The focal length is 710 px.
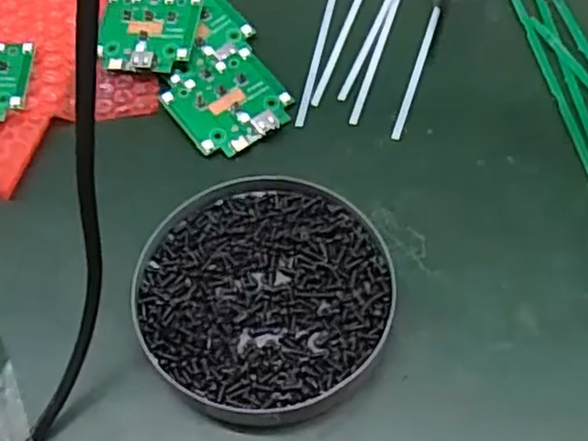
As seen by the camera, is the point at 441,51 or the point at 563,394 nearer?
the point at 563,394

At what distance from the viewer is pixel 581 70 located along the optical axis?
39.0 cm

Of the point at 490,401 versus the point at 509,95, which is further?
the point at 509,95

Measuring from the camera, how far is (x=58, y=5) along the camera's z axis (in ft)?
1.383

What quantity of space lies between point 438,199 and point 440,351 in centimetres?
8.0

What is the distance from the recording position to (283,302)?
1.017 ft

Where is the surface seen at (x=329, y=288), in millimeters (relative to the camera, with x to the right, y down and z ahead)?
(16, 30, 311)

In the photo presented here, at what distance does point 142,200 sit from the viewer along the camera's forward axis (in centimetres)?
34.8

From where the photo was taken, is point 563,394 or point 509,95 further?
point 509,95

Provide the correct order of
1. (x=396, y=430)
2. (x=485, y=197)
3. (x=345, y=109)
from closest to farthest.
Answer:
(x=396, y=430)
(x=485, y=197)
(x=345, y=109)

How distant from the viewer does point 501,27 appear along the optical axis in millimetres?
413

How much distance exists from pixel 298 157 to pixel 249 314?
0.102m

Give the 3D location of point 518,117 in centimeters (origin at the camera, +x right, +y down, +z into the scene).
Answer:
(11.7, -5.4, 37.8)

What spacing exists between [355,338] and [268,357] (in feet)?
0.124

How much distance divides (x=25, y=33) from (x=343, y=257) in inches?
9.24

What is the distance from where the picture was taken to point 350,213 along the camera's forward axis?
1.090 feet

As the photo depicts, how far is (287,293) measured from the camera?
1.023 feet

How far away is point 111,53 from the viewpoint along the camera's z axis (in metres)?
0.406

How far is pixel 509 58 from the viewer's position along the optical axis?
400 mm

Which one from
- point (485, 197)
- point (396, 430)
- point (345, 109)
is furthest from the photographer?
point (345, 109)

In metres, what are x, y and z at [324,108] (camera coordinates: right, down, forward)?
(0.017, -0.061, 0.389)

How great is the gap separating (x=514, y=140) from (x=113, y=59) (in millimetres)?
223

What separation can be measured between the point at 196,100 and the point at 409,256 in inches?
5.60
